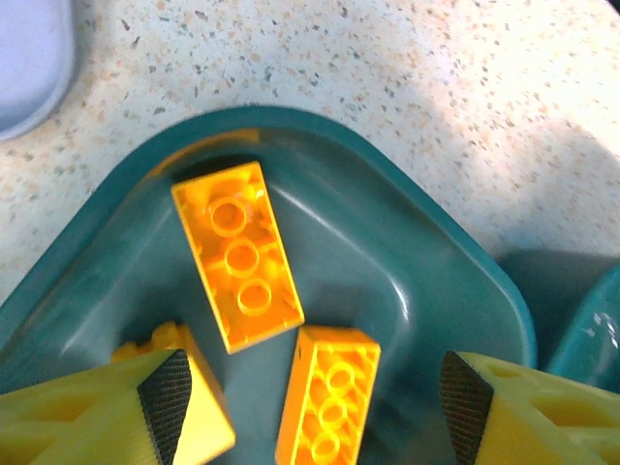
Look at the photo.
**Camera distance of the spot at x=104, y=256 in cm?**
14.0 cm

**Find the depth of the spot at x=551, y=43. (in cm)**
20.8 cm

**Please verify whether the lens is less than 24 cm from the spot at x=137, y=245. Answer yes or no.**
yes

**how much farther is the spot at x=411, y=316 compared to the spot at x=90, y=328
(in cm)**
4.5 cm

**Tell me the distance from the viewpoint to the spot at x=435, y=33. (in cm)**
18.2 cm

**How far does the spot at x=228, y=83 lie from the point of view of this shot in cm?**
15.1 cm

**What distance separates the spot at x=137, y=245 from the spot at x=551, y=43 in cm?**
23.9 cm

